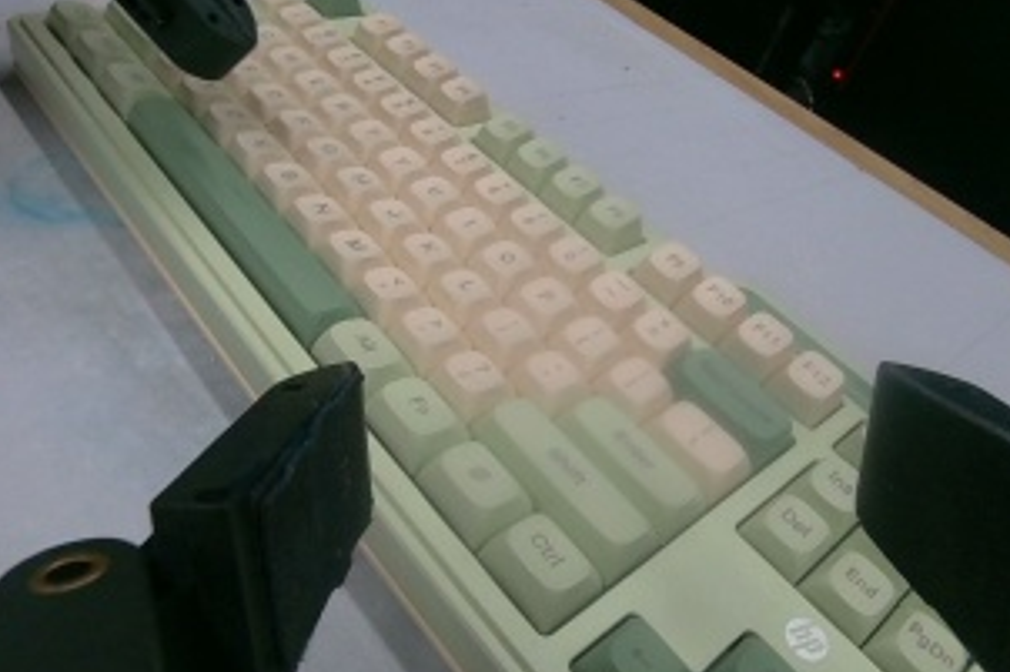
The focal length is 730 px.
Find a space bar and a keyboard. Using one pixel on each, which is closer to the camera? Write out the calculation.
Space bar: at (285, 269), depth: about 19.4 cm
Keyboard: at (673, 620), depth: about 15.8 cm
Depths: 15.8 < 19.4
Closer to the camera: keyboard
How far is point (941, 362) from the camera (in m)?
0.309
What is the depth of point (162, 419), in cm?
18.4
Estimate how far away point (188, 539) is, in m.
0.065
